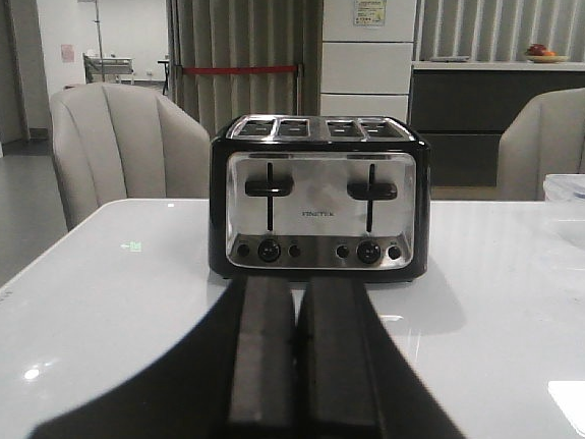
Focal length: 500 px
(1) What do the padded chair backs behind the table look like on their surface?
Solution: They are a plain pale grey-beige with vertical seams or channels running down them.
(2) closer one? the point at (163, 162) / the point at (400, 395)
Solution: The point at (400, 395)
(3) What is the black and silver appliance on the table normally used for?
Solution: Toasting bread
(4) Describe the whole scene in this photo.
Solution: A black and silver four-slot toaster stands on a glossy white table, with dark gripper parts in the foreground. Pale padded chairs sit behind the table. Further back are grey vertical panels or curtains, white and dark cabinets, and a dish of colourful items on a counter at the upper right.
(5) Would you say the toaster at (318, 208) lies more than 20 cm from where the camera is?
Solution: Yes
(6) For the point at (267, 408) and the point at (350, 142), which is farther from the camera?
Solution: The point at (350, 142)
